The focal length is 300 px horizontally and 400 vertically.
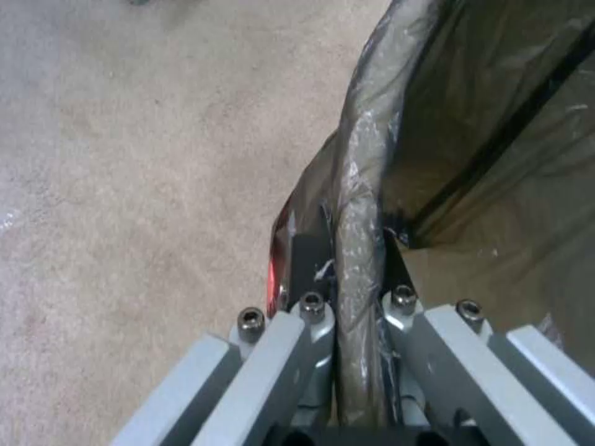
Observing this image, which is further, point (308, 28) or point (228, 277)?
point (308, 28)

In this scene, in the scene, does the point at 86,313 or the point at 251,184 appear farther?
the point at 251,184

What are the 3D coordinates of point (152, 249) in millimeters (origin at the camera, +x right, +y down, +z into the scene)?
(-180, 21, 377)

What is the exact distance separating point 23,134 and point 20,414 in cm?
25.4

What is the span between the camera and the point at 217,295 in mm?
374

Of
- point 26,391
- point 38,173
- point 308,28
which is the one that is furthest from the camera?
point 308,28

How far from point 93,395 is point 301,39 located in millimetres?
531

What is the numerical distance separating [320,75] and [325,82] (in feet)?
0.048

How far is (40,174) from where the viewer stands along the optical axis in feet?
1.233

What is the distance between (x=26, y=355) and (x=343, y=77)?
552 mm

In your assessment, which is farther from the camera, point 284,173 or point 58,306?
point 284,173

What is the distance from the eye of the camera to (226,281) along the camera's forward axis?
381 millimetres

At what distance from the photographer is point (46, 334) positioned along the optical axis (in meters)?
0.330

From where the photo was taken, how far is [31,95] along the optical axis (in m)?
0.407

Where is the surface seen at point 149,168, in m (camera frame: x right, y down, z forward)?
(-0.201, -0.059, 0.410)

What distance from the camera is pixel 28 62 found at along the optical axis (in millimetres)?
424

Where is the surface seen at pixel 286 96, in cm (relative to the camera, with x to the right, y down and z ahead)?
(-1.8, -16.8, 52.2)

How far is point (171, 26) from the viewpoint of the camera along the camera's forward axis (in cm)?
51.4

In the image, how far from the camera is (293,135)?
495mm

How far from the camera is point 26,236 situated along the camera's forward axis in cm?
35.6

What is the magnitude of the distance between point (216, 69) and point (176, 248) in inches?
9.82

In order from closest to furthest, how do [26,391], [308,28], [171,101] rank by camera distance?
[26,391] < [171,101] < [308,28]

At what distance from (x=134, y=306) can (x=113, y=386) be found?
0.216 feet
